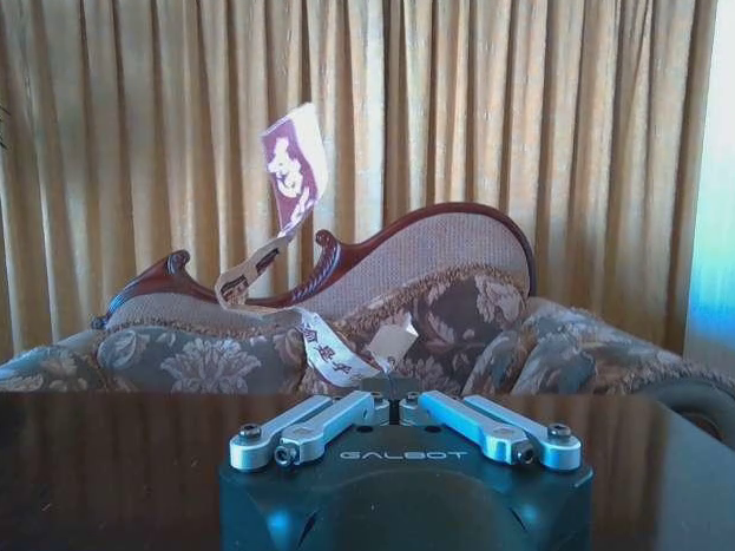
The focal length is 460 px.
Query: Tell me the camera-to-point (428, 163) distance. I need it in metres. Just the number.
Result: 2.28
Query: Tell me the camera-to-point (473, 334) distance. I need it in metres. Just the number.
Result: 1.48
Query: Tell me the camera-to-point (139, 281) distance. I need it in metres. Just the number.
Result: 1.76
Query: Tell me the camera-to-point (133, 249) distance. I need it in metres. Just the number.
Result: 2.30
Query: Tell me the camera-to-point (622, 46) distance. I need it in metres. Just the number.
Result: 2.20
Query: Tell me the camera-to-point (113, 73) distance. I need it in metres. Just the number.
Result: 2.17
